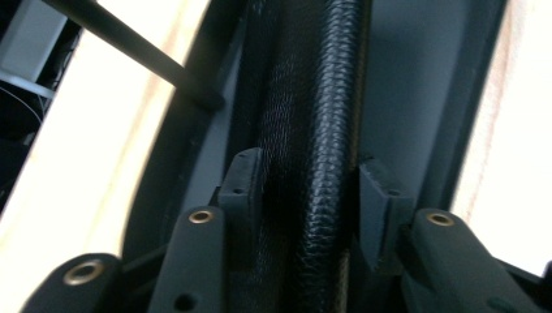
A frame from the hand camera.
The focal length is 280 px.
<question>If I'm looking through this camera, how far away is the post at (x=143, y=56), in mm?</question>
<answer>The post at (x=143, y=56) has a depth from the camera of 135 mm.</answer>
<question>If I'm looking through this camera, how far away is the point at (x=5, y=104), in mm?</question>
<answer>The point at (x=5, y=104) has a depth from the camera of 1274 mm.</answer>
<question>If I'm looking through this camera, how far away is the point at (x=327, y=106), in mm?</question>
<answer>The point at (x=327, y=106) has a depth from the camera of 91 mm.</answer>
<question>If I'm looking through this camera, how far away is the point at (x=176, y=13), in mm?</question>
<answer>The point at (x=176, y=13) has a depth from the camera of 249 mm.</answer>
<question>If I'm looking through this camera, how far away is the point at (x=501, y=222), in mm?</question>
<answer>The point at (x=501, y=222) has a depth from the camera of 116 mm.</answer>
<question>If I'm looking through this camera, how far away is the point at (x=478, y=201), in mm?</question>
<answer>The point at (x=478, y=201) has a depth from the camera of 121 mm.</answer>
